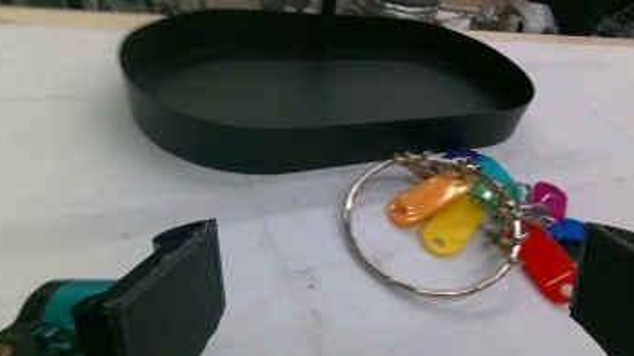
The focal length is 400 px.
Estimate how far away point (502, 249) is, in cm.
20.6
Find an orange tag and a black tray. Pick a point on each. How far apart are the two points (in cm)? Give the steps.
Orange tag: at (433, 195), depth ~ 21.7 cm
Black tray: at (271, 93), depth ~ 28.1 cm
Gap in the image plane ~ 12.8 cm
Depth gap = 28.1 - 21.7 = 6.4 cm
Total distance = sqrt(gap in the image plane**2 + depth gap**2) = sqrt(12.8**2 + 6.4**2) = 14.3 cm
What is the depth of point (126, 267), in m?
0.16
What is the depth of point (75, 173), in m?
0.19
